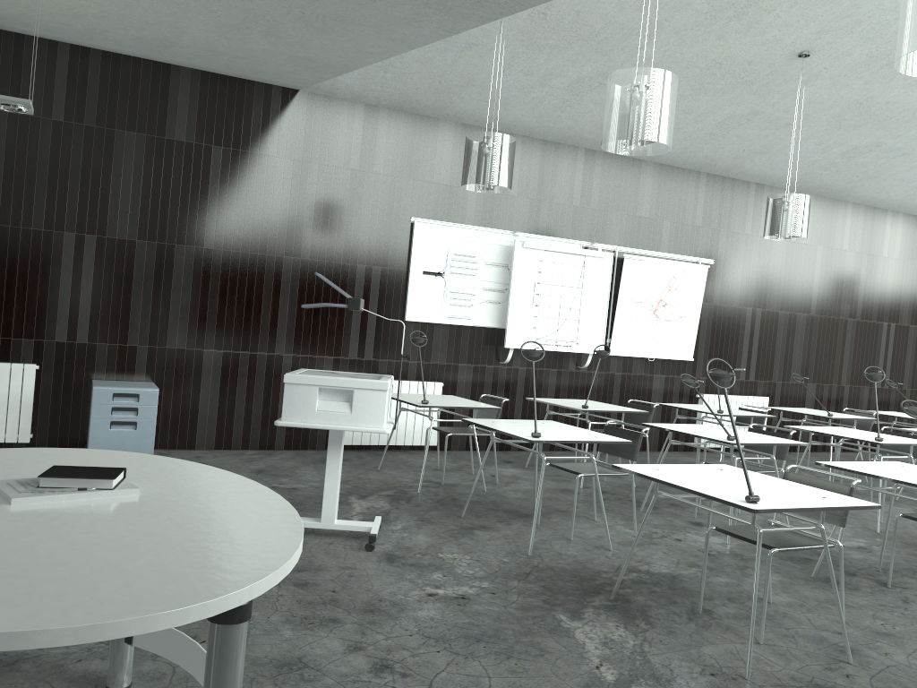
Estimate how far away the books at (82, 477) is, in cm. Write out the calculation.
Endpoints: (38, 476), (124, 479)
Actual span: about 22.4 cm
Span in pixels = sqrt((124 - 38)^2 + (479 - 476)^2) = 86 px
Focal length: about 790 px
Distance from the camera = focal length * actual span / span in pixels = 790 * 22.4 / 86 = 205.8 cm
